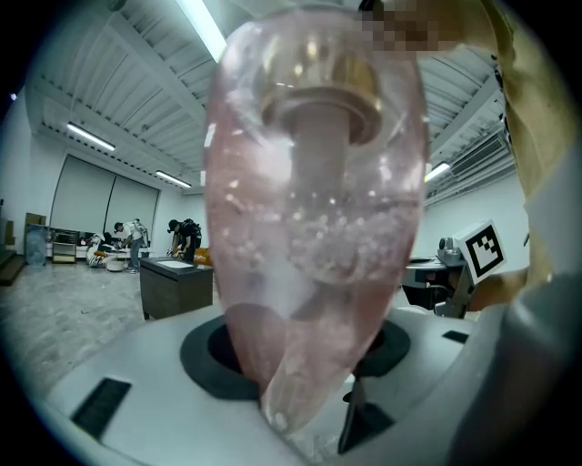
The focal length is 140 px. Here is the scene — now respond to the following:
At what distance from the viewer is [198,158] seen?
102.85 inches

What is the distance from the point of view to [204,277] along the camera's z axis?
1210 mm

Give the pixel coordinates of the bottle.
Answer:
(314, 227)

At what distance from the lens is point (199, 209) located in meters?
4.310

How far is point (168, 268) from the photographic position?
3.223 ft

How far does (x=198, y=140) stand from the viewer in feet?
6.572

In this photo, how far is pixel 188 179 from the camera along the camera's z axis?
3.516m

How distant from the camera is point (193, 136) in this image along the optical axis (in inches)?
74.35

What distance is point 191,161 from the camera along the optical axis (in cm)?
269.0

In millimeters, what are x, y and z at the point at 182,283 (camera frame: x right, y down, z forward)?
(-944, 448, 945)
